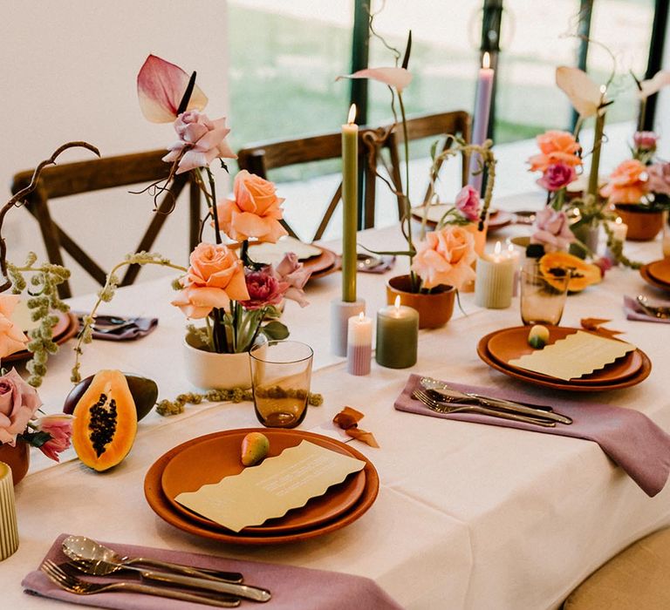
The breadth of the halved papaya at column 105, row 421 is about 0.08 m.
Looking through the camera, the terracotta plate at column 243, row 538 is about 1.51 m away.
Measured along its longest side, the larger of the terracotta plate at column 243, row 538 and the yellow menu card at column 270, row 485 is the terracotta plate.
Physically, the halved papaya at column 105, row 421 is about 0.13 m in length.
